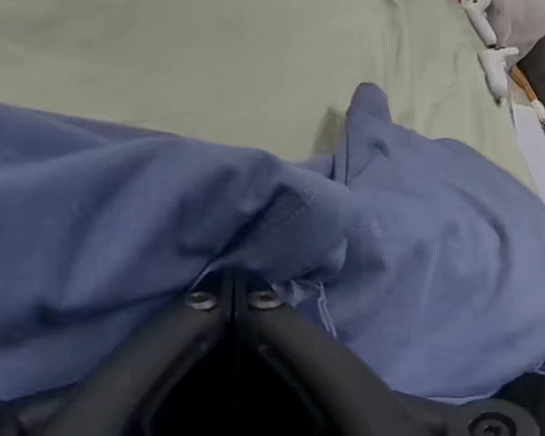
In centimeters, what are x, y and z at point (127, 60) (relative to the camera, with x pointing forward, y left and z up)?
(12.3, 5.5, 5.8)

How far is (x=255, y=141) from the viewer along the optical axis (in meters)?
0.15

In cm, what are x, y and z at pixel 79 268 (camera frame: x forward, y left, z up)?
(9.1, 5.0, -1.6)

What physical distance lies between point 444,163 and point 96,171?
178 millimetres

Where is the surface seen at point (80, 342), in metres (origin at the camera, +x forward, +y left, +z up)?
(0.091, 0.050, -0.037)

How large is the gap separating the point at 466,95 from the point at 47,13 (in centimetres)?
38.5

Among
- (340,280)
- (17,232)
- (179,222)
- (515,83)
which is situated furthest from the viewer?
(515,83)

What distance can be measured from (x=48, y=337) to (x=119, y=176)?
5.0 centimetres

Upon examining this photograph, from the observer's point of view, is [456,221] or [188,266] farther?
[456,221]

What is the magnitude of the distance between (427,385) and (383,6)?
31.2cm

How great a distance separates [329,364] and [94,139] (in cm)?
8.7

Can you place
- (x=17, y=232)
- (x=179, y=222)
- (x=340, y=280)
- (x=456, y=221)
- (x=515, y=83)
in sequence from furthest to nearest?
(x=515, y=83) > (x=456, y=221) > (x=340, y=280) > (x=179, y=222) > (x=17, y=232)

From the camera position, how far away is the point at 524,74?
65.7cm

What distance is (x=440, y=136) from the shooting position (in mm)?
267

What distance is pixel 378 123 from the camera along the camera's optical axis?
193 mm

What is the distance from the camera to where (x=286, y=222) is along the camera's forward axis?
114 mm

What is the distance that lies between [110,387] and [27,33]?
11.6cm

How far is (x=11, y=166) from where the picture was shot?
0.09 m

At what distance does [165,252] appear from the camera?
0.10m

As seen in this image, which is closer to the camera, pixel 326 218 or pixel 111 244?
pixel 111 244

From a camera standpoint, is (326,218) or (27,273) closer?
(27,273)

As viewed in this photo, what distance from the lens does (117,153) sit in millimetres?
98

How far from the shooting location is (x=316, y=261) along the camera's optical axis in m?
0.12
